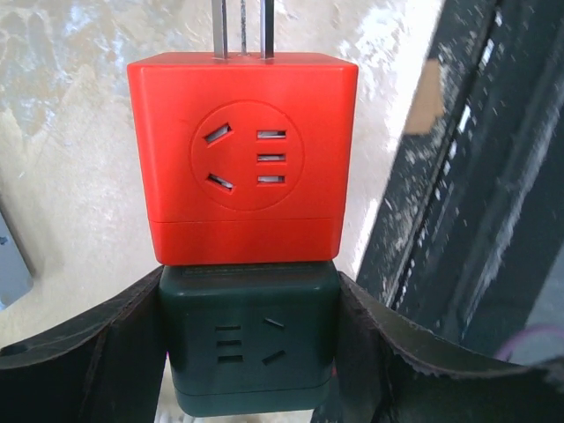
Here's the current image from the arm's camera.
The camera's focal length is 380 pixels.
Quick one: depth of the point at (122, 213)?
11.3 inches.
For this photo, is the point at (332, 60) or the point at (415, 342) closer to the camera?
The point at (415, 342).
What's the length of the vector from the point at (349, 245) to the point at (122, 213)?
7.0 inches.
